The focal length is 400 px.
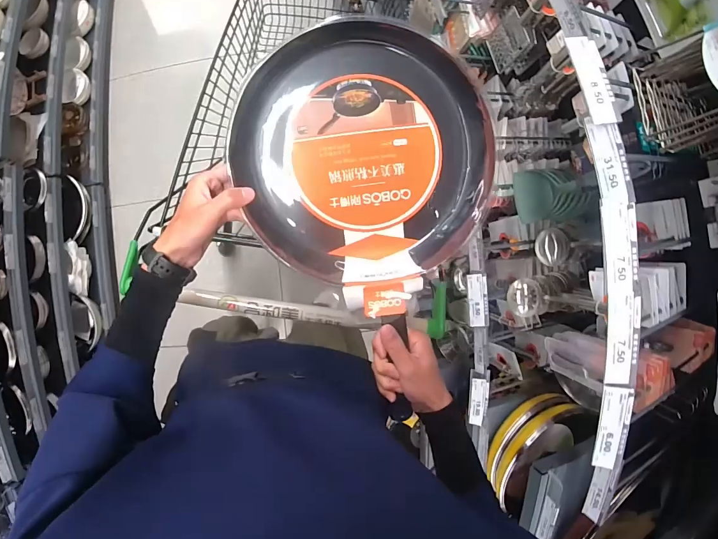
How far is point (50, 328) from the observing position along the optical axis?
0.997m

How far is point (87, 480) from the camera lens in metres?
0.200

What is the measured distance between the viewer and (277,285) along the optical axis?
156.5cm

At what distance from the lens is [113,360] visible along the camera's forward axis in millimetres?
355

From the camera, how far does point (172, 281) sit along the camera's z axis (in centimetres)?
39.3

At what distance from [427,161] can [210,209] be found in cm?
24.6

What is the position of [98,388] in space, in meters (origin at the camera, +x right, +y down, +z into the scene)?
(-0.262, 0.129, 0.328)

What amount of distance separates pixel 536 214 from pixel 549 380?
609 mm

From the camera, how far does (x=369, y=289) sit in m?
0.430

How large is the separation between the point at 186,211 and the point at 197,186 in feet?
0.111

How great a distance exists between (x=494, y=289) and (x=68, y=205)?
149.3 centimetres

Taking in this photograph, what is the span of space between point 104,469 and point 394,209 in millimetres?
390

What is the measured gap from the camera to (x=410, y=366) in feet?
1.383

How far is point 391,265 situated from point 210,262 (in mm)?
1201

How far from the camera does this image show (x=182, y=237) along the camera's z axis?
1.234ft

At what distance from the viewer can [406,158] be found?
17.19 inches

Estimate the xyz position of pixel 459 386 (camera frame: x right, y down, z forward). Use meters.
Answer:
(0.280, 0.310, 1.010)

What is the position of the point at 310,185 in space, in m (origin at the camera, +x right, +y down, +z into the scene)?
(-0.053, -0.095, 0.438)
